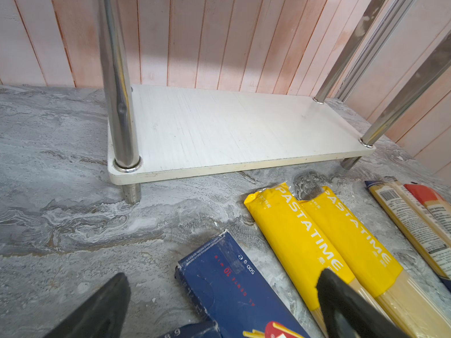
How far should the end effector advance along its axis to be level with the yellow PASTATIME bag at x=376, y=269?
Approx. 4.5 inches.
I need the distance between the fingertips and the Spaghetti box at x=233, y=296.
That's about 4.3 inches.
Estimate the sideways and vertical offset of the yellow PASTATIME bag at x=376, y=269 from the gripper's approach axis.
The gripper should go 8.4 inches to the right and 5.5 inches down.
